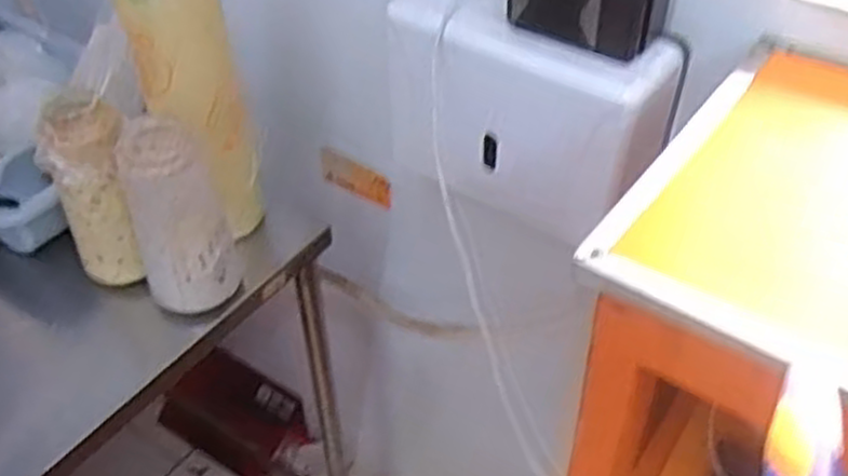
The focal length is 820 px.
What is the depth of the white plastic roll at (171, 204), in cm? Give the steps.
Edge pixels: (149, 115), (202, 316)
Actual span ~ 21.0 cm
Span in pixels = sqrt((202 - 149)**2 + (316 - 115)**2) = 208 px
Distance = focal length * actual span / span in pixels = 820 * 21.0 / 208 = 82.8 cm
